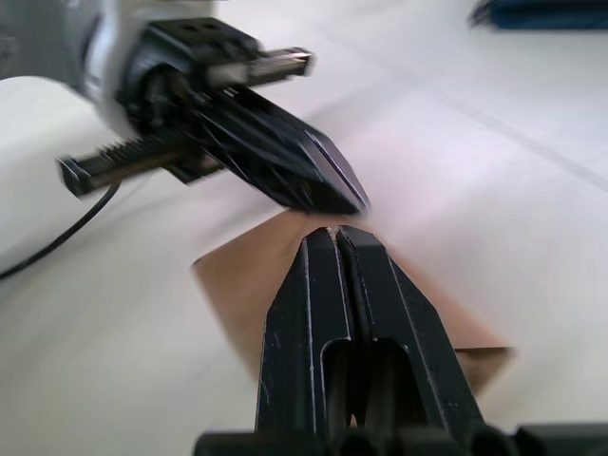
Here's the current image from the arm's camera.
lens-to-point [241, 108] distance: 0.137 metres
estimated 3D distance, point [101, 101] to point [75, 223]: 0.140 metres
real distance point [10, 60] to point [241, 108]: 0.105 metres
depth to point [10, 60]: 0.154 metres
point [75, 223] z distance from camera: 0.257 metres
